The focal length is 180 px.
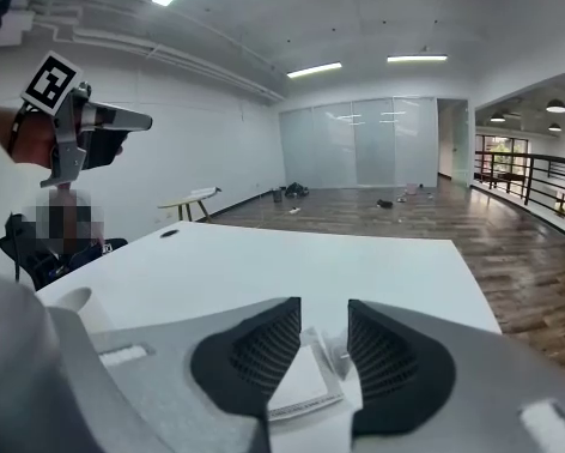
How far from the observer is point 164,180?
257.7 cm

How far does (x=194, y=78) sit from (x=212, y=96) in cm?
47.8

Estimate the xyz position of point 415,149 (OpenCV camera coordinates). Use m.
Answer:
(2.999, -1.804, 3.233)

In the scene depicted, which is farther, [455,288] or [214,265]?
[214,265]

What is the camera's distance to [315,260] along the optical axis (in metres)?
0.311

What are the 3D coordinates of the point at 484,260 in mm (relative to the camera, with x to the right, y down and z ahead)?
(1630, 321, 921)

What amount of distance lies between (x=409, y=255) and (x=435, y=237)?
1784mm

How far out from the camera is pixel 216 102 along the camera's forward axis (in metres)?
3.102

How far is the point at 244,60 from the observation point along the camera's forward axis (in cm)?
311.9

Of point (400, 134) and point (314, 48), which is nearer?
point (314, 48)

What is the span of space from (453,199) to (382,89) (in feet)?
9.657

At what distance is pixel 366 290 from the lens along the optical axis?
219mm

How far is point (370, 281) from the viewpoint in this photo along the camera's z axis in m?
0.234

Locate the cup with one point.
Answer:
(73,306)

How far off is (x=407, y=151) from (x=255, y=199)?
3.819 m

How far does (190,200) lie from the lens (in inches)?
55.90

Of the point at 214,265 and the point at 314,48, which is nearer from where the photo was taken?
the point at 214,265

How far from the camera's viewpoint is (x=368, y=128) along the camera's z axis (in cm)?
360.2
